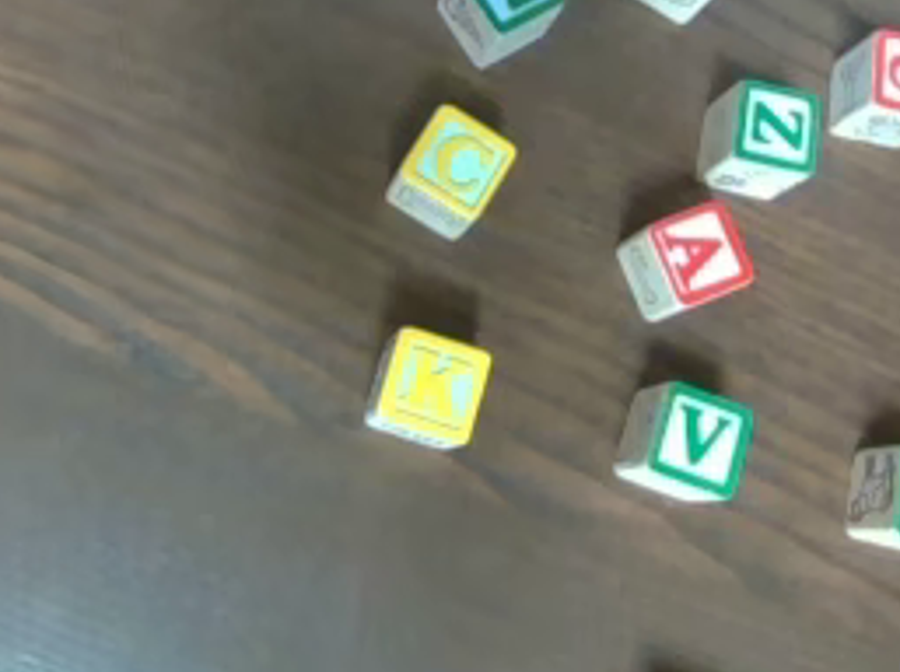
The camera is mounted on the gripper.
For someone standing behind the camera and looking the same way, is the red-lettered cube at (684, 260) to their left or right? right
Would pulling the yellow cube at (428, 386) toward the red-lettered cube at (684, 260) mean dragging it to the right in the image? yes
